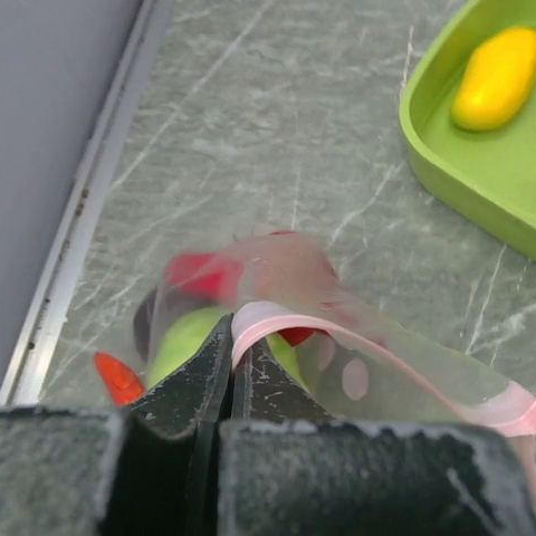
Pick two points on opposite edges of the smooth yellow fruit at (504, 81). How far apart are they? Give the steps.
Actual span ≈ 6.3 cm
Edges: (467, 67), (530, 91)
Span in pixels = sqrt((530 - 467)^2 + (91 - 67)^2) = 67 px
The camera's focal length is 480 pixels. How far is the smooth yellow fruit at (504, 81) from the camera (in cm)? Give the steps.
Distance from the camera = focal length * actual span / span in pixels = 480 * 6.3 / 67 = 45.1 cm
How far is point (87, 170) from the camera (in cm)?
52.2
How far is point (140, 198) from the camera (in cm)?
48.1
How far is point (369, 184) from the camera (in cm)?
46.4
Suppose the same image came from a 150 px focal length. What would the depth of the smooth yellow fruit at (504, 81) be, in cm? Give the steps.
Distance from the camera = focal length * actual span / span in pixels = 150 * 6.3 / 67 = 14.1 cm
